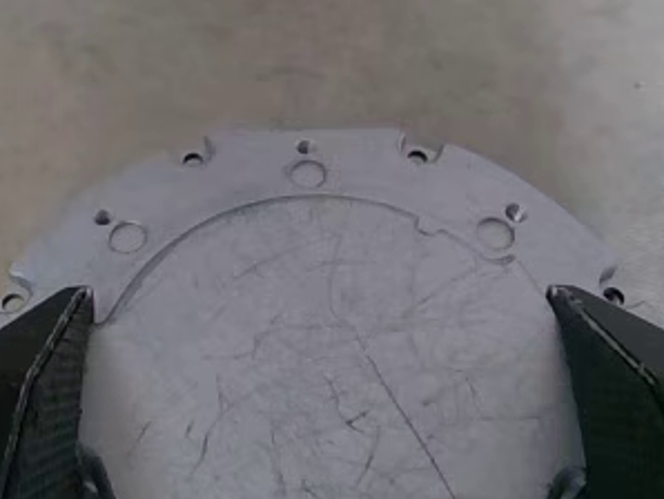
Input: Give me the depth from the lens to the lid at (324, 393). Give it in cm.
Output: 10.0
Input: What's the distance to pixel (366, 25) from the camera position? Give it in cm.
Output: 18.7
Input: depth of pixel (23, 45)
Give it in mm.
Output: 184
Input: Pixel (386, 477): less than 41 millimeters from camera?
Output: no
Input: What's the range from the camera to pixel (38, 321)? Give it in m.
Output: 0.094
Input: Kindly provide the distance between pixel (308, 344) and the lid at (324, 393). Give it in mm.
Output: 6
